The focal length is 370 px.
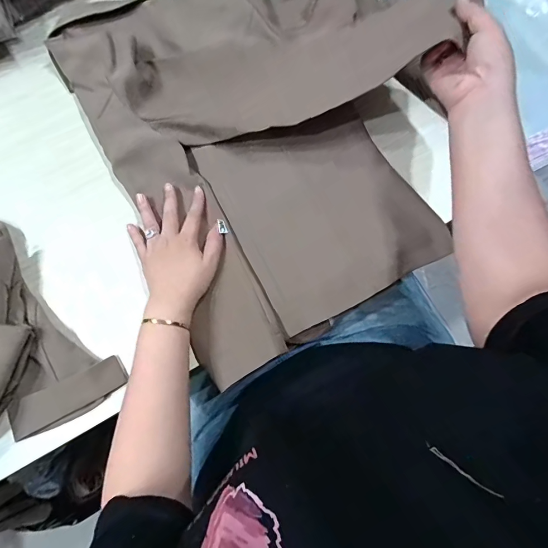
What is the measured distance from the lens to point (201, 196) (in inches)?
19.61

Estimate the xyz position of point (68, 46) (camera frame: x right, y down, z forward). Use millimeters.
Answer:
(-310, -342, 526)

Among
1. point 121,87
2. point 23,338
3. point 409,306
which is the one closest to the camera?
point 23,338

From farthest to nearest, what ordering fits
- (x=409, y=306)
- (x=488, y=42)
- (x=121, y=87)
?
(x=409, y=306)
(x=121, y=87)
(x=488, y=42)

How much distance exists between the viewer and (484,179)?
387mm

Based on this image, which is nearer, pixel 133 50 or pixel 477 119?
pixel 477 119

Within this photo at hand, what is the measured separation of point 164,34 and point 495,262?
1.832 feet

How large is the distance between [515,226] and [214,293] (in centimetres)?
33.5

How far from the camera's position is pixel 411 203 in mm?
512

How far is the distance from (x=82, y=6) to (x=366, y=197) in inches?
20.91

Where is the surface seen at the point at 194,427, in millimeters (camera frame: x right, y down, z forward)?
(-106, 201, 490)

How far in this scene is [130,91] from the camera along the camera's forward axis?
50.4 centimetres

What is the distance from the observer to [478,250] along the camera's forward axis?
0.400m

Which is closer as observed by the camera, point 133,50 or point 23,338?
point 23,338

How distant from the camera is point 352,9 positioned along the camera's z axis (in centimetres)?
54.2

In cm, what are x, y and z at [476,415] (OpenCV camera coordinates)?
(35.1, 24.6, 68.2)

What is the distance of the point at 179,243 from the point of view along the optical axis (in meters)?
0.465

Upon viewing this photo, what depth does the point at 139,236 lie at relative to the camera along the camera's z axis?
48.6cm

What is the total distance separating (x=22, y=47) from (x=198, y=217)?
0.423 metres

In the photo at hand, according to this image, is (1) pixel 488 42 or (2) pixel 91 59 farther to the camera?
(2) pixel 91 59

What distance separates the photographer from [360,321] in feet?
1.848

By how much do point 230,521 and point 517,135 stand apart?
1.375ft

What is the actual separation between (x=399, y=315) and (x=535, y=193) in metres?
0.244
